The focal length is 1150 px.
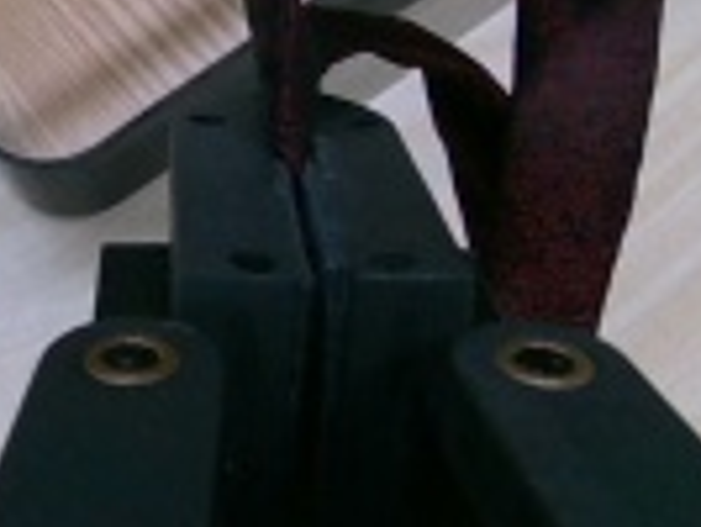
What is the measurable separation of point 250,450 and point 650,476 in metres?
0.031

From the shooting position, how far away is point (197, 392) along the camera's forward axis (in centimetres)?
7.4

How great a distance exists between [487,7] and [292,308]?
0.195 m

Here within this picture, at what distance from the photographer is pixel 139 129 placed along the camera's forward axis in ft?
0.745

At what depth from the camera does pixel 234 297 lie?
8.6 cm

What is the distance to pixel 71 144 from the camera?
24.7cm

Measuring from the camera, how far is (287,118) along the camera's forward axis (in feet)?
0.361

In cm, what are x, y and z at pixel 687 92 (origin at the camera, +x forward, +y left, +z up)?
(26.4, -7.4, 3.9)

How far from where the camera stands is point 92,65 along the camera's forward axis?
253mm

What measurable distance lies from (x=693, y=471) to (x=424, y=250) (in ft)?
0.092

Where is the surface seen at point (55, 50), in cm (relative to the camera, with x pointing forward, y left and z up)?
(25.4, 6.8, 4.9)

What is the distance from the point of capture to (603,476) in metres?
0.070

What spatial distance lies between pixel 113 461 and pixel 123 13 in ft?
0.676

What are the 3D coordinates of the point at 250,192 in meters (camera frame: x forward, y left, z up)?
(0.100, 0.009, 0.006)

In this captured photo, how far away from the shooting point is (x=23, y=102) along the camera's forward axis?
249 mm

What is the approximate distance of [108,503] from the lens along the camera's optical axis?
63 mm

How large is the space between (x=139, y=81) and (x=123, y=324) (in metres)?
0.180
